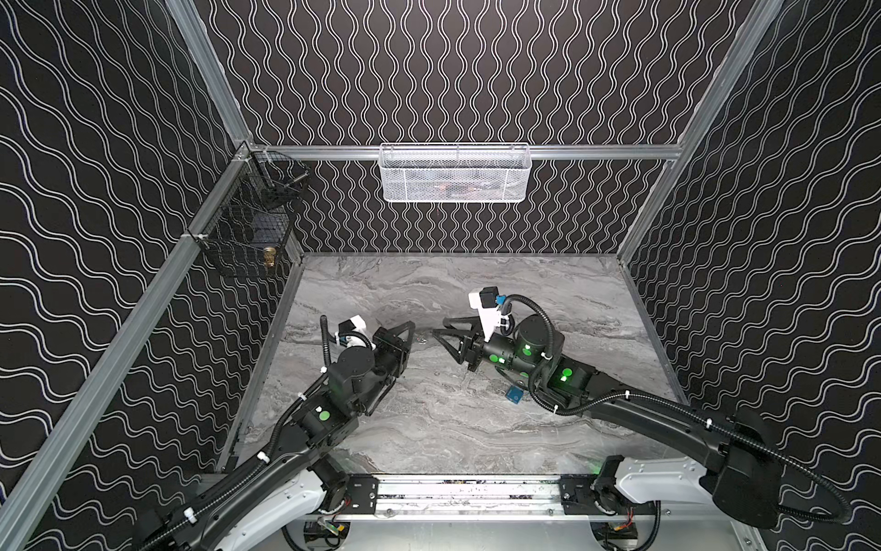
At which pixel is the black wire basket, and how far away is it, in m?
(246, 232), 0.943 m
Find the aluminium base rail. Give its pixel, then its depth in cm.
(371, 497), 75.4 cm
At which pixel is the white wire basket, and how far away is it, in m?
(453, 173), 0.615 m
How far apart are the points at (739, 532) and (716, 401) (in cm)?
26.8
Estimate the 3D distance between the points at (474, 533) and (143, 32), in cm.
116.1
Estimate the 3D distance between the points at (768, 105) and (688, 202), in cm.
27.4
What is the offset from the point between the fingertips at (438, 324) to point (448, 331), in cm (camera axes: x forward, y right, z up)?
-4.1, 1.8, -0.8
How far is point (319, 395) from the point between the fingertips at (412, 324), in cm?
23.1
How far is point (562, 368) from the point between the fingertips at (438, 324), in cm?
23.8
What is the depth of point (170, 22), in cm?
69.1
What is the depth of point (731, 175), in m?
0.787
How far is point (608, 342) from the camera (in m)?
1.006
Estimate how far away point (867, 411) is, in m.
0.524
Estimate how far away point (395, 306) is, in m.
1.076
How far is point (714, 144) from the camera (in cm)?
86.0
